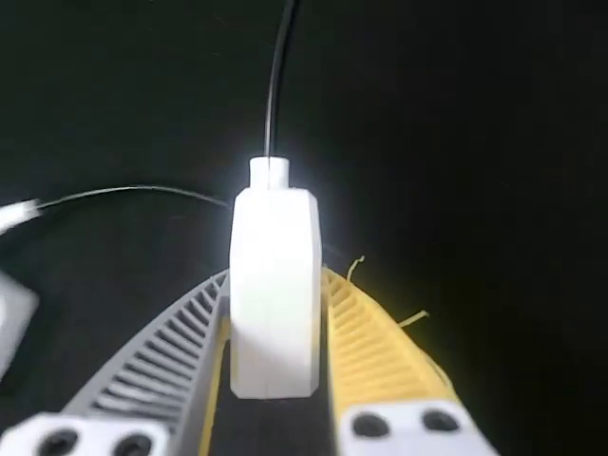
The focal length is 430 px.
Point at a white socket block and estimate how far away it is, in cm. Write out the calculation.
Location: (275, 242)
Edges: (275, 158), (275, 397)
Size in the image = 397 - 158 = 239 px
Actual size ≈ 6.4 cm
Distance = focal length * actual size / size in the image = 430 * 6.4 / 239 = 11.5 cm
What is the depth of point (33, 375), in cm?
19.2
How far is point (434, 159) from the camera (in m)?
0.185
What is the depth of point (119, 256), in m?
0.196
